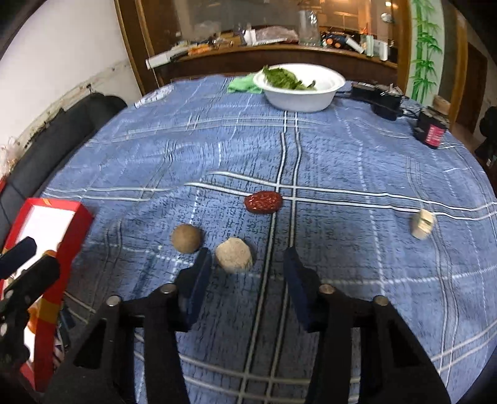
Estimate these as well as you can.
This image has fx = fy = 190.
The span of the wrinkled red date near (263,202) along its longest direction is 2.9 centimeters.
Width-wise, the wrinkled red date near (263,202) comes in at 1.7 centimeters.
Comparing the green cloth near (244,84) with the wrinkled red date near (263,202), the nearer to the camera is the wrinkled red date.
